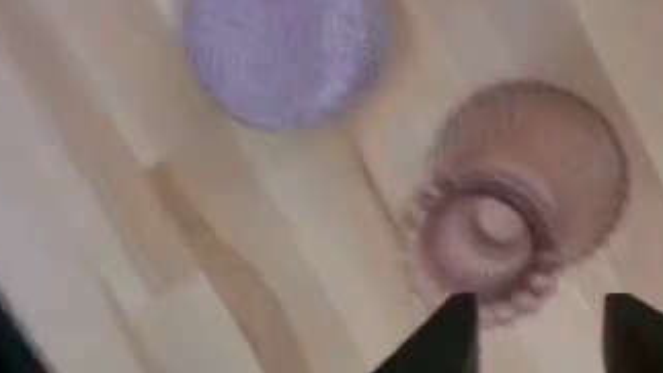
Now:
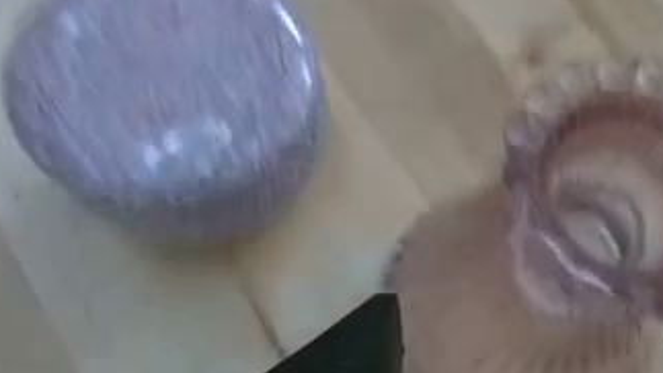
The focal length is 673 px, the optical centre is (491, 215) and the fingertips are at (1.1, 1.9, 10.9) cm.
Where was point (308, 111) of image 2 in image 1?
[364, 55]
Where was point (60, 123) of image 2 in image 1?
[213, 71]
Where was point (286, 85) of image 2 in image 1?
[347, 38]
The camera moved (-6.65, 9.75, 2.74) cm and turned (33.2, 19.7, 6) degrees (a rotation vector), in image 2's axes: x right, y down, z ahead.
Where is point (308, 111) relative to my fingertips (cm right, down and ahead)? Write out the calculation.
Same point in image 1: (364, 55)
Lens distortion: small
With the camera's turn undone = (364, 55) rotated by (-33.2, -19.7, -6) degrees = (81, 500)
Parallax in y = 500 - 111 = 389 px
Pixels from centre = 500 - 215 = 285 px
Depth = (focal length * move down - pixels from centre * move ahead) / parallax = (673 * 9.75 - 285 * 2.74) / 389 = (6561.75 - 780.9) / 389 = 5780.85 / 389 = 14.9 cm
Right of the camera = (x - centre x) * depth / focal length = (308 - 491) * 14.9 / 673 = -4.1 cm
Down from the camera = (y - centre y) * depth / focal length = (111 - 215) * 14.9 / 673 = -2.3 cm
From the fingertips = (right, down, depth) - fingertips = (-4.1, -2.3, 14.9) - (1.1, 1.9, 10.9) = (-5.2, -4.2, 4.0) cm
Between the fingers? no
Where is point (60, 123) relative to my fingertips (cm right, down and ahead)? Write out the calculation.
Same point in image 1: (213, 71)
Lens distortion: small
With the camera's turn undone = (213, 71) rotated by (-33.2, -19.7, -6) degrees = (-153, 552)
Parallax in y = 552 - 123 = 429 px
Pixels from centre = 552 - 215 = 337 px
Depth = (focal length * move down - pixels from centre * move ahead) / parallax = (673 * 9.75 - 337 * 2.74) / 429 = (6561.75 - 923.38) / 429 = 5638.37 / 429 = 13.1 cm
Right of the camera = (x - centre x) * depth / focal length = (60 - 491) * 13.1 / 673 = -8.4 cm
Down from the camera = (y - centre y) * depth / focal length = (123 - 215) * 13.1 / 673 = -1.8 cm
From the fingertips = (right, down, depth) - fingertips = (-8.4, -1.8, 13.1) - (1.1, 1.9, 10.9) = (-9.5, -3.7, 2.2) cm
Between the fingers? no
